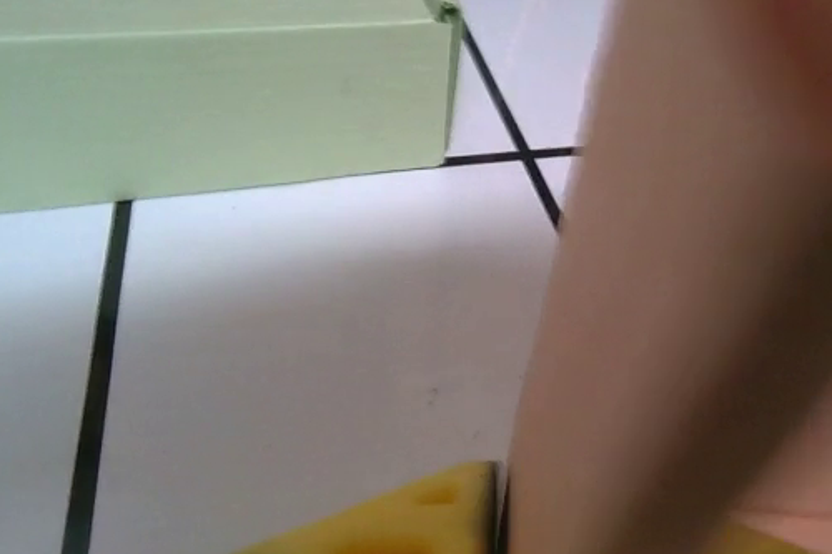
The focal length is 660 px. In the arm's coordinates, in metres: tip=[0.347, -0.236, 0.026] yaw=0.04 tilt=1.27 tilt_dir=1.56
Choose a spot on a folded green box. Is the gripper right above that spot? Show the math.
Folded green box: pixel (203, 50)
Where the gripper would land: (504, 551)
Offset right in the image ~ -0.068 m
Offset up in the image ~ 0.081 m
Image right, in the arm's axes = (cos(yaw), sin(yaw)) = (cos(0.04), sin(0.04)) = (0.999, 0.040)
Image up, in the arm's axes = (-sin(yaw), cos(yaw)) = (-0.040, 0.999)
Move = offset right * image right + offset up * image up = -0.068 * (0.999, 0.040) + 0.081 * (-0.040, 0.999) = (-0.071, 0.078) m
Target = tip + move = (0.347, -0.236) + (-0.071, 0.078) = (0.276, -0.158) m
Distance to move = sqrt((-0.071)**2 + 0.078**2) = 0.105 m
Lined up (within 0.02 m)? 0.105 >= 0.02, so no
